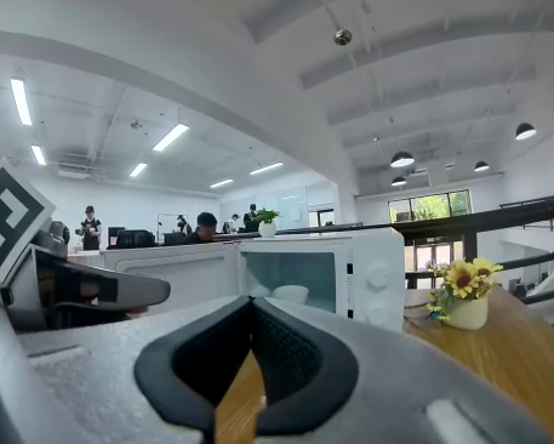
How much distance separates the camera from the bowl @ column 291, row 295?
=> Approx. 51.9 centimeters
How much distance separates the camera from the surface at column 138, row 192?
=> Approx. 484.5 centimeters
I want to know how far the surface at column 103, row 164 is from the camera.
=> Approx. 396.8 centimeters
